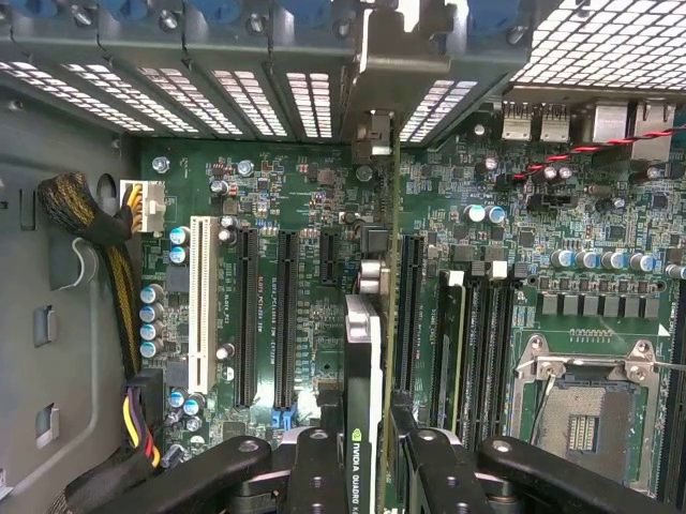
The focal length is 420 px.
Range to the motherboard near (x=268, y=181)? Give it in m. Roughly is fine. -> 0.21 m, roughly.
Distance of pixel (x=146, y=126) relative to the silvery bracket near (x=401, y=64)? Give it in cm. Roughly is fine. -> I get 13 cm.
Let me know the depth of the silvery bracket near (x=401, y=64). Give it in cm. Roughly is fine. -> The camera is 10 cm from the silvery bracket near (x=401, y=64).
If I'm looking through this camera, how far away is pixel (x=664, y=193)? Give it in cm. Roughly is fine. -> 21 cm, roughly.
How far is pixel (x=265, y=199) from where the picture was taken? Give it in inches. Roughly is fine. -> Its depth is about 8 in.
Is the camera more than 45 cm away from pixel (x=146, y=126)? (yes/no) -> no
